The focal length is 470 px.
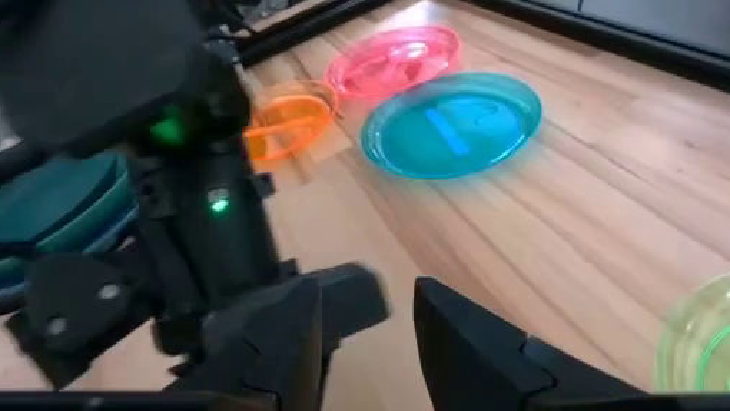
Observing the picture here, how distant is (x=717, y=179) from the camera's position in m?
0.319

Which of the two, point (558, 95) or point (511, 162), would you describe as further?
point (558, 95)

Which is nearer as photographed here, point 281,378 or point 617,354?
point 281,378

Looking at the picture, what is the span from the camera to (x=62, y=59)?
127mm

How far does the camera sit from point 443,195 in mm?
374

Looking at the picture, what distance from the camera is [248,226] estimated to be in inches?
6.85

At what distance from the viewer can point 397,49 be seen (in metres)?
0.586

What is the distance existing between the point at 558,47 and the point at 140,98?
0.467 metres

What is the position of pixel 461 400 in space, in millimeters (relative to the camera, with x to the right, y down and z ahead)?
(17, 34, 82)

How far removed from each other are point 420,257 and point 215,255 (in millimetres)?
192

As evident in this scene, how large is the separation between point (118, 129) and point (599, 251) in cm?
28.2

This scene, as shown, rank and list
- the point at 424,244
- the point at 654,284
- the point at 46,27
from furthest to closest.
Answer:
the point at 424,244, the point at 654,284, the point at 46,27

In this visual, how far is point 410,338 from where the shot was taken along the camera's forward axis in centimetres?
28.7

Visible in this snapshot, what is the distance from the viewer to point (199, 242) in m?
0.167

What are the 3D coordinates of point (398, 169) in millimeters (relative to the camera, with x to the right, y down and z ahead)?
(28, -30, 402)

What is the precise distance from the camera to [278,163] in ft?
1.543

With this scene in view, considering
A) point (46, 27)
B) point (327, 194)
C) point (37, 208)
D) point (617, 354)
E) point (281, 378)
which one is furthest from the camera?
point (37, 208)

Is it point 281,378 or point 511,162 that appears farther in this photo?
point 511,162

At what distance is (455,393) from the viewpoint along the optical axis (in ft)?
0.279

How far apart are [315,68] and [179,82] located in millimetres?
506

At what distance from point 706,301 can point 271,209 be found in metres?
0.314

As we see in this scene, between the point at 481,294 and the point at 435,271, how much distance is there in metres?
0.036

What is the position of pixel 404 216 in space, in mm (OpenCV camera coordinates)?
(30, 9, 367)
